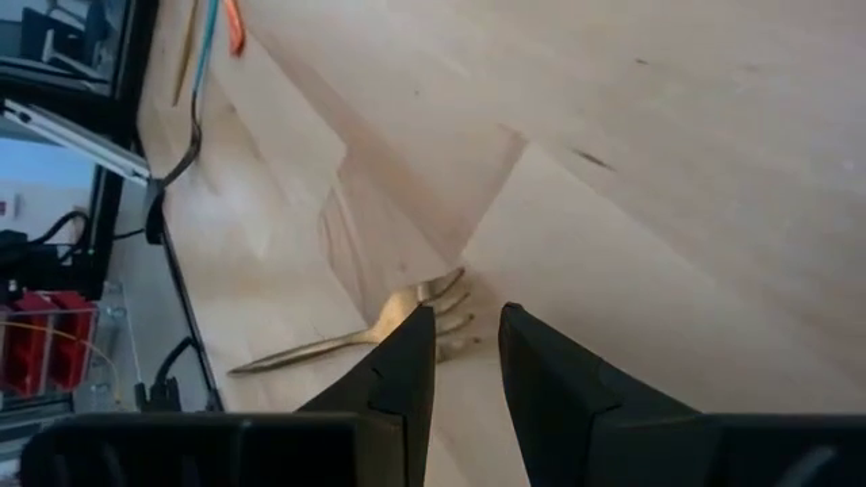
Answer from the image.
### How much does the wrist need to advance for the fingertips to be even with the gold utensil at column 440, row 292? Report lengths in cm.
Around 2.6 centimetres to go.

